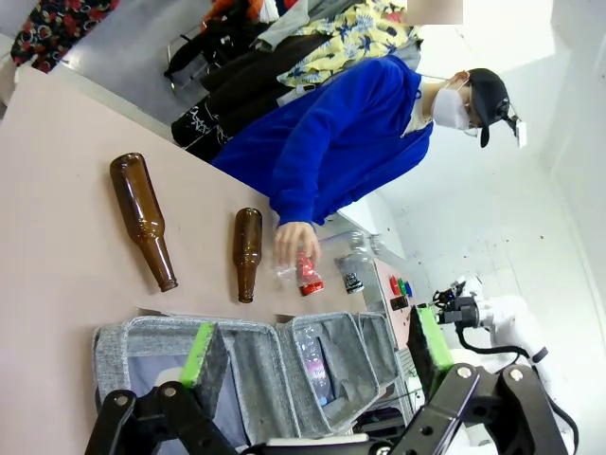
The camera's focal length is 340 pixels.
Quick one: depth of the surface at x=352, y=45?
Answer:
116 centimetres
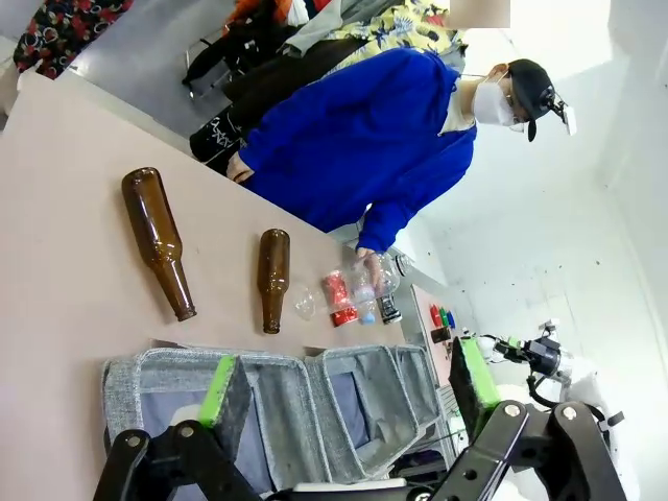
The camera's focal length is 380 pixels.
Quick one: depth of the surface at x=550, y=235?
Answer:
321 centimetres
